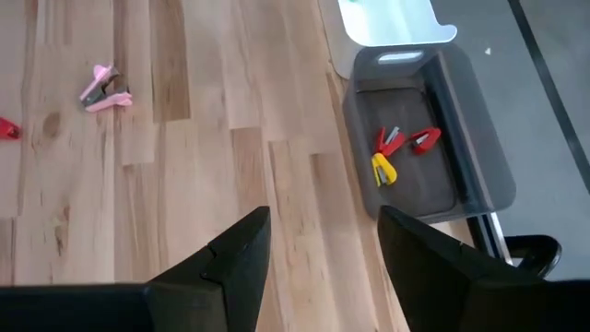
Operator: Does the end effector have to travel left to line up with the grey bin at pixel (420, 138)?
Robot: no
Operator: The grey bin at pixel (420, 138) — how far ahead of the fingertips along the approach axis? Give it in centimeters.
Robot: 26.5
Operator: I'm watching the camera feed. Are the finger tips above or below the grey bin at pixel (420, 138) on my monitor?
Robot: below
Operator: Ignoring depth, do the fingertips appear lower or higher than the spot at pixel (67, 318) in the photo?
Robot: higher
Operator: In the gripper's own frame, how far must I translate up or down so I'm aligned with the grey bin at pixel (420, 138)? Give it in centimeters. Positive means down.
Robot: 4.3
